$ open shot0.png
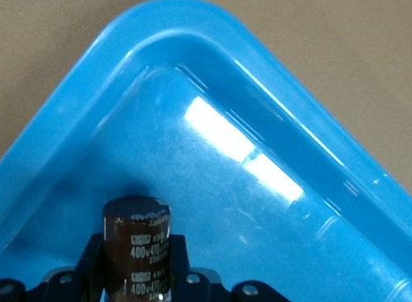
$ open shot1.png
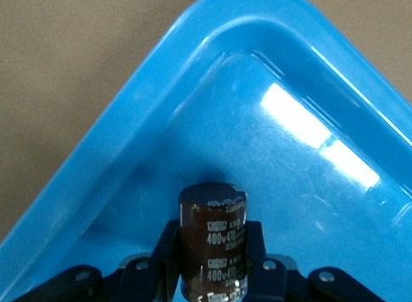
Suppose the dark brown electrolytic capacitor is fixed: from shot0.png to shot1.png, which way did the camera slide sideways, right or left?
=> left
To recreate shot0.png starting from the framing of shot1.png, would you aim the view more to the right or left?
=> right
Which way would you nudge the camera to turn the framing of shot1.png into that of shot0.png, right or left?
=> right
